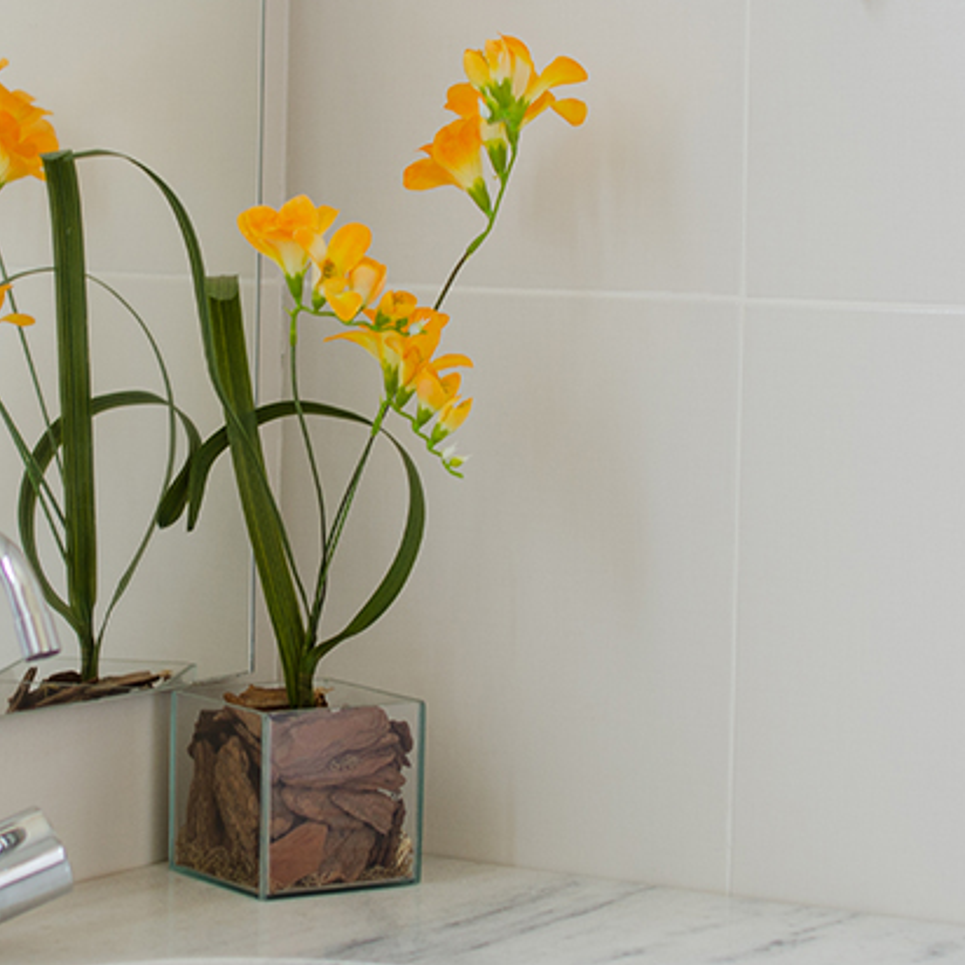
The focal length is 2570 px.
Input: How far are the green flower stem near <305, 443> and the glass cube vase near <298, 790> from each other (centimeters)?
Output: They're about 17 centimeters apart.
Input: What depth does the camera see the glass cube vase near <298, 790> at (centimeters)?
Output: I'd say 110 centimeters.
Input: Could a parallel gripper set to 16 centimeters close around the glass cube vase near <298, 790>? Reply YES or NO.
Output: YES
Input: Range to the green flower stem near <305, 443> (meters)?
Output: The depth is 1.18 meters.
